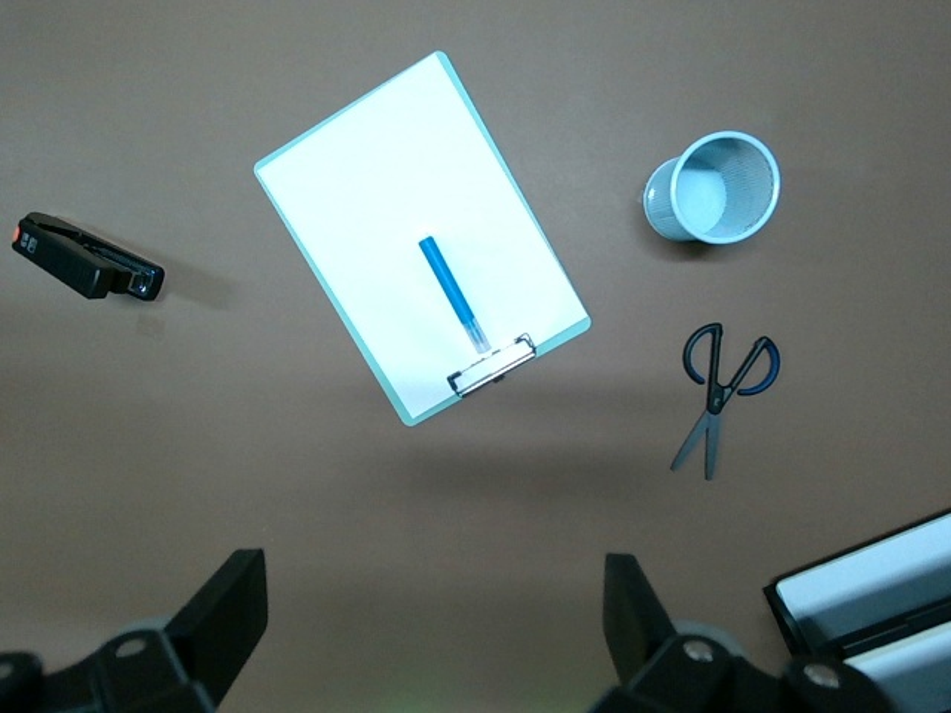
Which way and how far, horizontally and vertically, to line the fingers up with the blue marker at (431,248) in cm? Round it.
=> 3 cm to the left / 12 cm up
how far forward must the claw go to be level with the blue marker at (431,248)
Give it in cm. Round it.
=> 42 cm
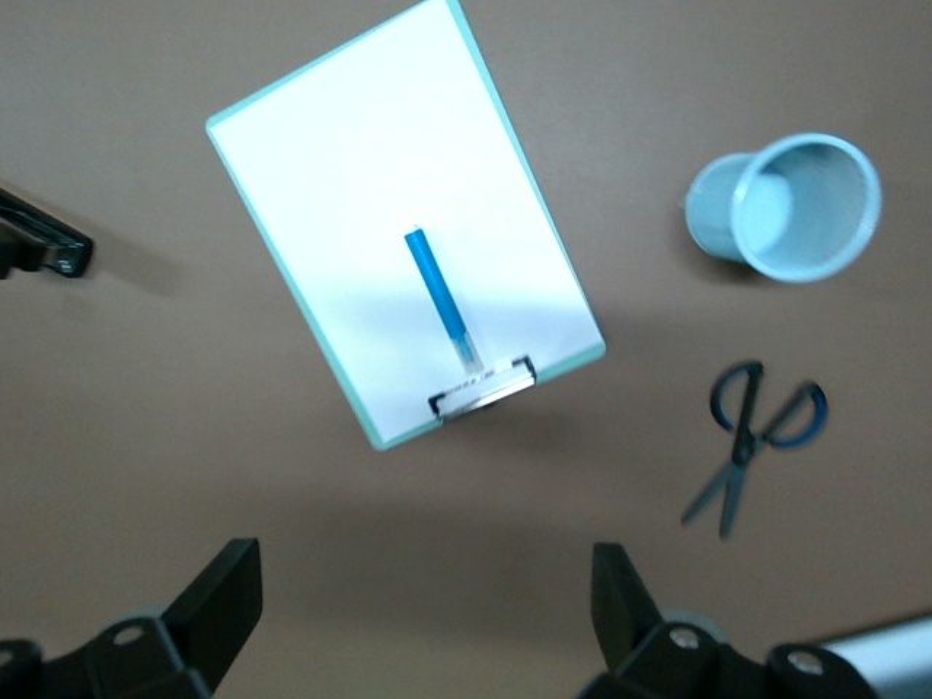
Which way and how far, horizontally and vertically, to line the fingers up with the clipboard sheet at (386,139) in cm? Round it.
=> 5 cm to the left / 20 cm up
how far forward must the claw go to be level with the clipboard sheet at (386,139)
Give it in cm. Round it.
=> 31 cm
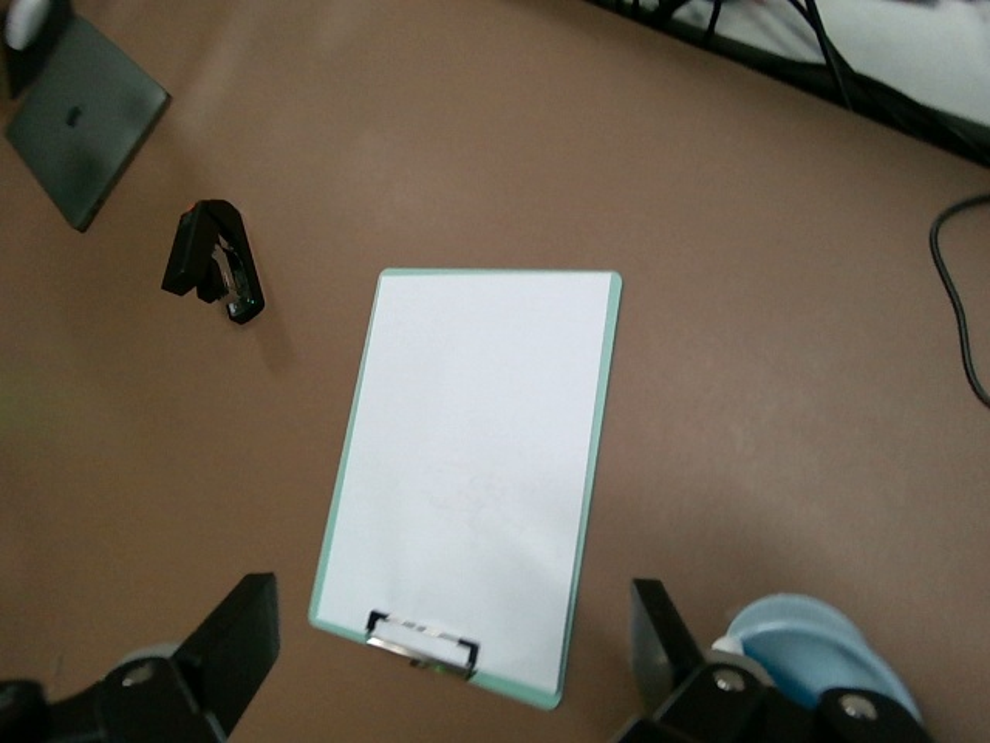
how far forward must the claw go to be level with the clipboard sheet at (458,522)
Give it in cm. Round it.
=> 28 cm
